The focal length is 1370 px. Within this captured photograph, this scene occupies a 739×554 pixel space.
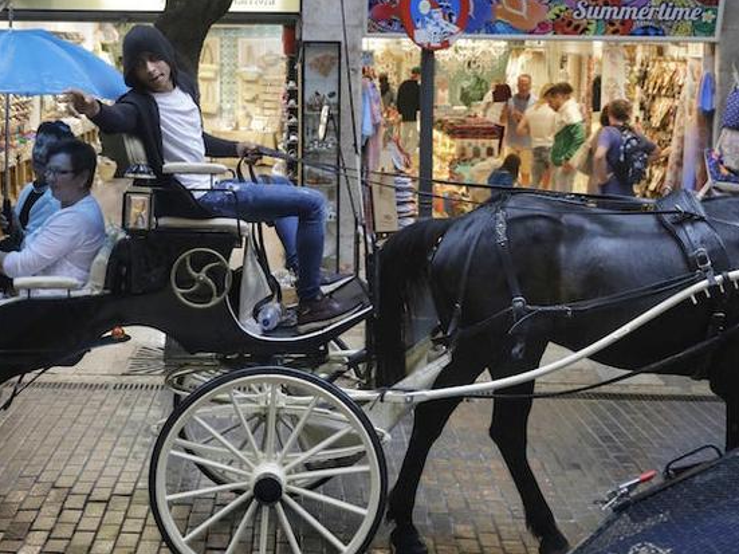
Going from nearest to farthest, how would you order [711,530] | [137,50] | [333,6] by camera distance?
1. [711,530]
2. [137,50]
3. [333,6]

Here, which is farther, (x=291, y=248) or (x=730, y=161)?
(x=730, y=161)

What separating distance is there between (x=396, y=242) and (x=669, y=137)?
27.3 ft

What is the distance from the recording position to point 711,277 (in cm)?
609

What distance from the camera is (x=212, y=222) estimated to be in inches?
235

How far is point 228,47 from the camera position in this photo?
13877 mm

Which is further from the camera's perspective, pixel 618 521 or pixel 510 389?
pixel 510 389

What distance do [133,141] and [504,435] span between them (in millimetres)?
2174

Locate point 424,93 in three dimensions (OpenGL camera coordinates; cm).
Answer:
(41, 139, -1037)

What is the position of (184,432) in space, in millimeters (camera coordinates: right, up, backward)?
(-877, -738, -6442)

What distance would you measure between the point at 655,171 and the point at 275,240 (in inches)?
246

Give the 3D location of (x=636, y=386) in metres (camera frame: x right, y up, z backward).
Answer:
(1.94, -0.80, -10.11)

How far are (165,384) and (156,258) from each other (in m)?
0.82

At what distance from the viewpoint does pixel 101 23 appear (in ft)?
44.3

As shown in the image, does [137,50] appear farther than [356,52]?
No

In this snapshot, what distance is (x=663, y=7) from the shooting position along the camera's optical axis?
13877 millimetres

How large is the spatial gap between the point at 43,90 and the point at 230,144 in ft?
5.94

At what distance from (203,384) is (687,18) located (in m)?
9.17

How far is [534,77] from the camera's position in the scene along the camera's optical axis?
14.0 m

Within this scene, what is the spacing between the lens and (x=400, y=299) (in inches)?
263

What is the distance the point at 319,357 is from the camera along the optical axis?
639cm

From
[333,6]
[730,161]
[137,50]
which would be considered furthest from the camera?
[333,6]

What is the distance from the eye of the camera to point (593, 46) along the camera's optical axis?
45.8ft
